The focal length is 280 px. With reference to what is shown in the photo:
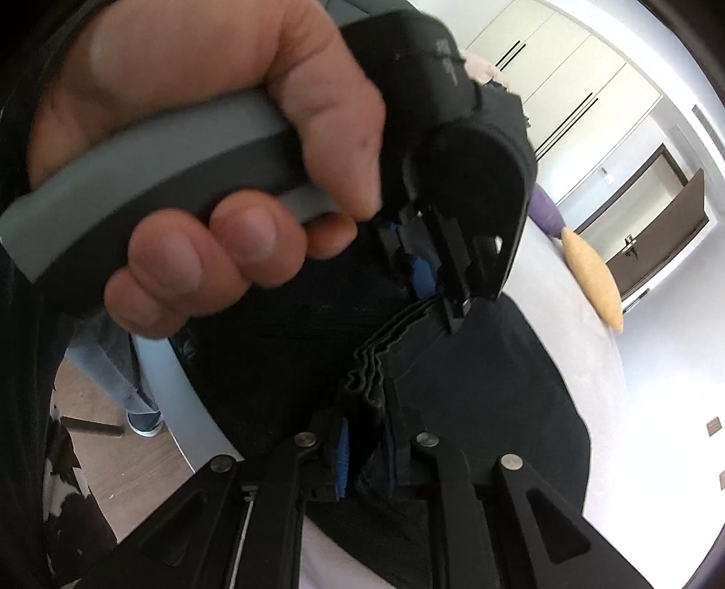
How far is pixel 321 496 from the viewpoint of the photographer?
2.53 inches

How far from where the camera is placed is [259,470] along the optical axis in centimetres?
6.5

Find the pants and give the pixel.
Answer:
(380,362)

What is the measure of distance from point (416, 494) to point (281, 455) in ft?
0.124

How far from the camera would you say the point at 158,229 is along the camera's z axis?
0.149 ft

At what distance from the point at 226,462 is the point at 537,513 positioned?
8.3cm

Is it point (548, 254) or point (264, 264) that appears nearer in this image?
point (264, 264)

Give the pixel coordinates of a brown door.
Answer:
(656, 226)

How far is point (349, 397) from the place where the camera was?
99 mm

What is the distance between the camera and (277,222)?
0.199 ft

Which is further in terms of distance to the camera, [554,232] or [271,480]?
[554,232]

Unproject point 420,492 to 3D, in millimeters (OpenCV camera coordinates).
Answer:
(15, 47, 63)

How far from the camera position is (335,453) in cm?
7.2

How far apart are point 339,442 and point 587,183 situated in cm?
339.7

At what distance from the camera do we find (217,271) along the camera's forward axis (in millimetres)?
57

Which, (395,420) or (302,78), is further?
(395,420)

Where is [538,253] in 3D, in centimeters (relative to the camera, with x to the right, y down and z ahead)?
(49.3, -17.2, 65.9)

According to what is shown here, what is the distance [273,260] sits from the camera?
0.063 m

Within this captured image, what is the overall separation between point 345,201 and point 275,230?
2.0 centimetres
